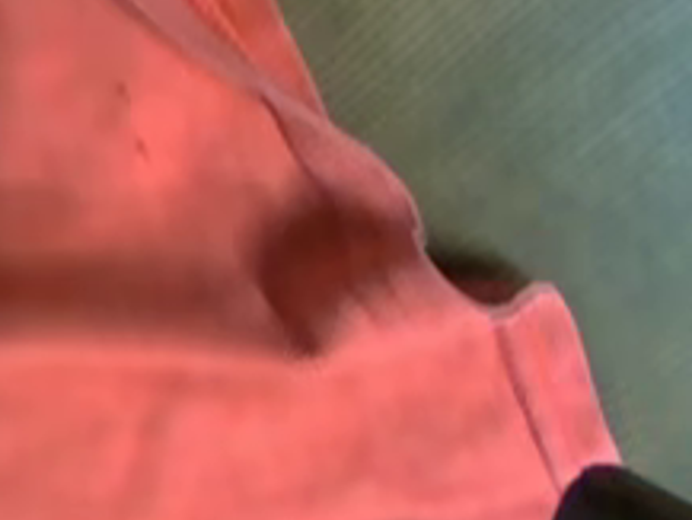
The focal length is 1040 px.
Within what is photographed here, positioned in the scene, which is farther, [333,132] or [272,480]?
[272,480]

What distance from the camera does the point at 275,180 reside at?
0.215m

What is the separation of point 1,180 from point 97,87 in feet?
0.100

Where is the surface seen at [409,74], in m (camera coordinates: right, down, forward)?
(0.012, -0.036, 0.208)

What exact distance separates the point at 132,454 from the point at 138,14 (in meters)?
0.102

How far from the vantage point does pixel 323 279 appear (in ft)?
0.732

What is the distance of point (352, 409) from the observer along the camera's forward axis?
235mm

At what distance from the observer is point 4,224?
0.218 m

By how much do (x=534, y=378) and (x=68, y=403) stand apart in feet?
0.328

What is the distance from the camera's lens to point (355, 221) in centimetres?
21.9

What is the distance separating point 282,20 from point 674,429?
0.114m

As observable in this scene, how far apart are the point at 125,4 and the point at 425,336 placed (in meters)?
0.092

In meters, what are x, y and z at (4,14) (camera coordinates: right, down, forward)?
(-0.069, -0.050, 0.201)

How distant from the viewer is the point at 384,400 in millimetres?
234

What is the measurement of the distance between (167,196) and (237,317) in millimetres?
31

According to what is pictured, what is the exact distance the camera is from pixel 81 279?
0.732ft

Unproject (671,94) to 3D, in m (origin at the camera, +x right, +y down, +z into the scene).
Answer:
(0.058, -0.031, 0.210)

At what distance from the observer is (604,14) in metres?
0.204

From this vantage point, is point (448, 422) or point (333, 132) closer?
point (333, 132)

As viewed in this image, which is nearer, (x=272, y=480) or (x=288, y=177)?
(x=288, y=177)

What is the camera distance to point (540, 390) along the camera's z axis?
232 millimetres
